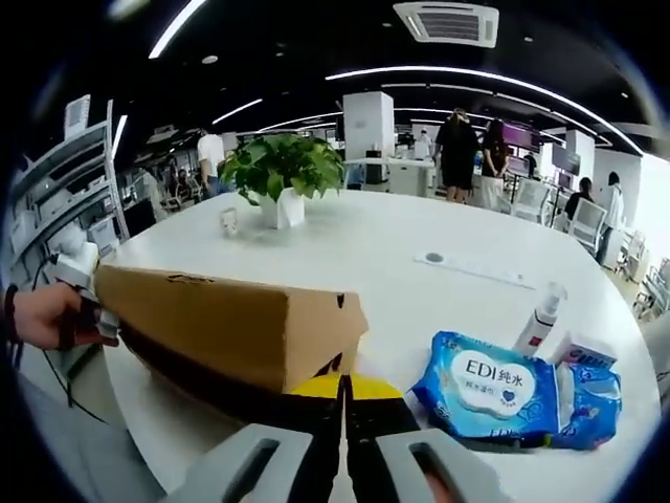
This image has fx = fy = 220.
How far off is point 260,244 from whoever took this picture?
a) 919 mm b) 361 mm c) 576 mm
c)
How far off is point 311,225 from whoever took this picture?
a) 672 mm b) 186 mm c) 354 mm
a)
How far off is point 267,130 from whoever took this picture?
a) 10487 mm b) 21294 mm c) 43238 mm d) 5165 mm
d)
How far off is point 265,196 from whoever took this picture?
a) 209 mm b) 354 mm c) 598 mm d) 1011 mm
c)
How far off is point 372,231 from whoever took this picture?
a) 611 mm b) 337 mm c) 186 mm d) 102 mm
a)
